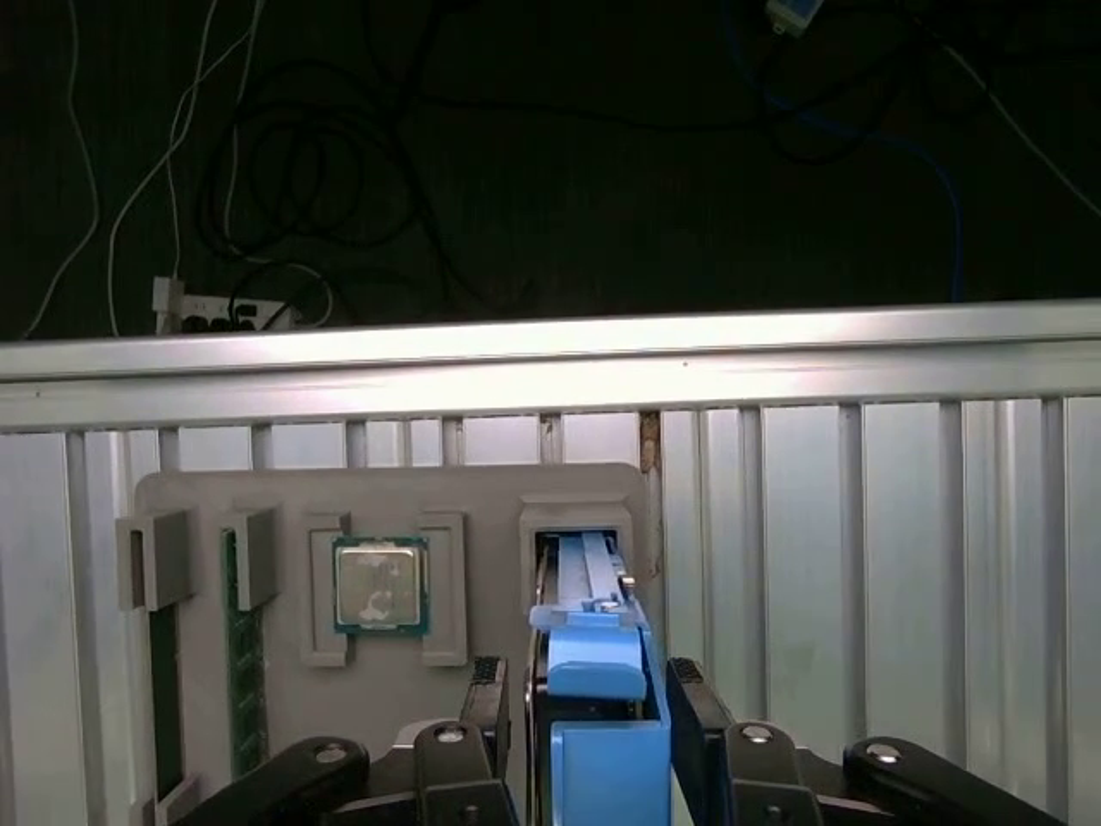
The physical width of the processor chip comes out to 3.4 cm.
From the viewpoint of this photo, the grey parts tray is 27.3 cm away.
